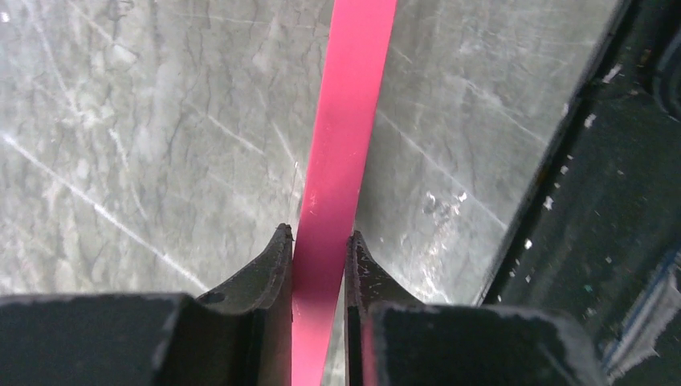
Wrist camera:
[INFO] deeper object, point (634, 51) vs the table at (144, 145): table at (144, 145)
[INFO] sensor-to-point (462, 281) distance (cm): 17
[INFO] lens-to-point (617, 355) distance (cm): 17
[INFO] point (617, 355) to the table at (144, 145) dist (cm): 25
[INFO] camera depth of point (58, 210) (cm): 18
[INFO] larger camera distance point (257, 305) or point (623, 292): point (623, 292)
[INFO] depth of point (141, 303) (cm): 3
